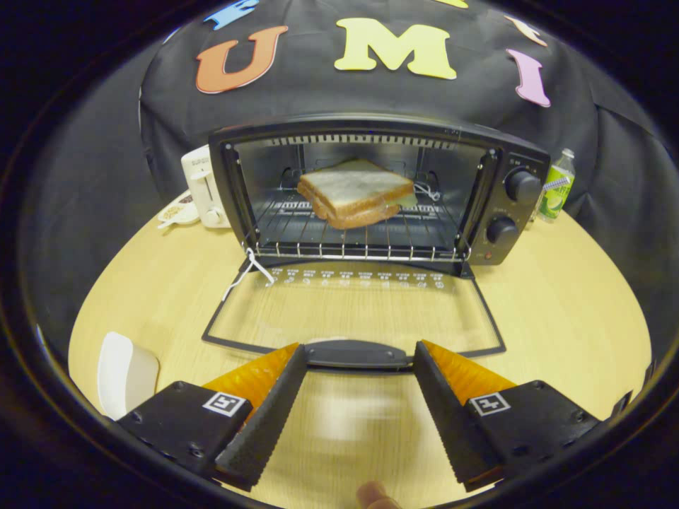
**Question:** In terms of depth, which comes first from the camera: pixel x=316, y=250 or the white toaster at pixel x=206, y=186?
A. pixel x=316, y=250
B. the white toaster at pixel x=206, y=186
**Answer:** A

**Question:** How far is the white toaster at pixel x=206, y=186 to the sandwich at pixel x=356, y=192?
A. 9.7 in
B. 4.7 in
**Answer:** A

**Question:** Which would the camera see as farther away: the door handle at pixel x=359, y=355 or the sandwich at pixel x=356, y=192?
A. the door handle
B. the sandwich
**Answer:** B

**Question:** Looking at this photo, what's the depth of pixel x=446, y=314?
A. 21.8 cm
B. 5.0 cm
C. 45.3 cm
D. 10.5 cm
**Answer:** A

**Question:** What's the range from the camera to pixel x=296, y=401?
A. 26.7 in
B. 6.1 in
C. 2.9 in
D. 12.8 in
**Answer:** B

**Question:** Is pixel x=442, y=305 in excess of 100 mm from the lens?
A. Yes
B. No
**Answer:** A

